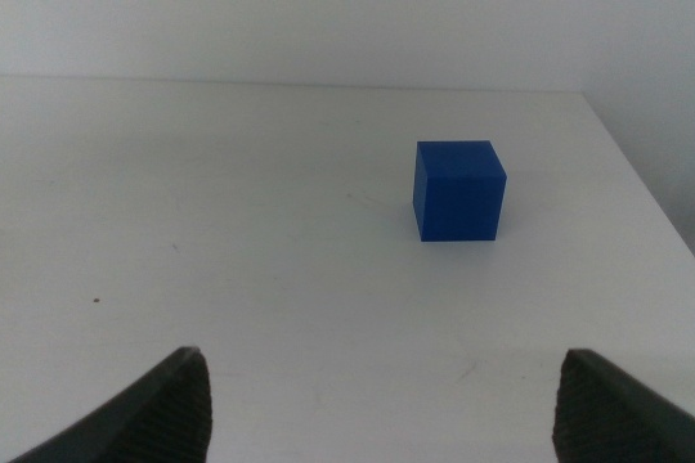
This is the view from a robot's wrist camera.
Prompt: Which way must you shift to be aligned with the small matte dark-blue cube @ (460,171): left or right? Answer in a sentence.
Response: To reach the small matte dark-blue cube @ (460,171), the hand has to go right.

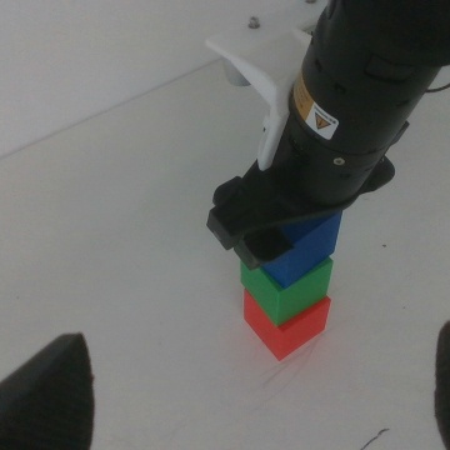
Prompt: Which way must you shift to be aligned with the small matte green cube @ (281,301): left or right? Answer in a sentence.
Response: To reach the small matte green cube @ (281,301), the hand has to go right.

